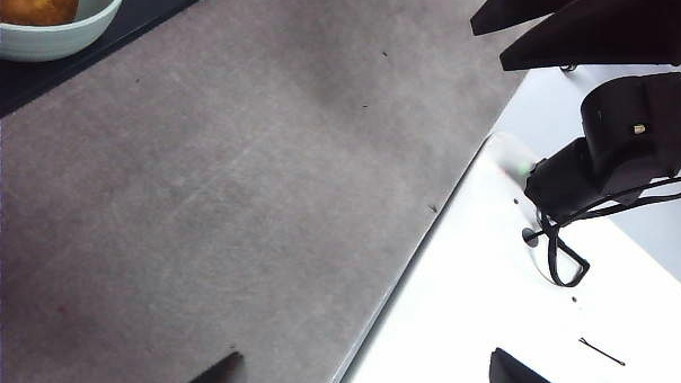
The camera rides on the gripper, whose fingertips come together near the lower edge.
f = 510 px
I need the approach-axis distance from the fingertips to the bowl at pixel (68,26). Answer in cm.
20.3 centimetres forward.
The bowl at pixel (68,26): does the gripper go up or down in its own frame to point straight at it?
It's up.
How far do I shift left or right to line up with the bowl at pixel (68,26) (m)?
Around 0.167 metres to the left.
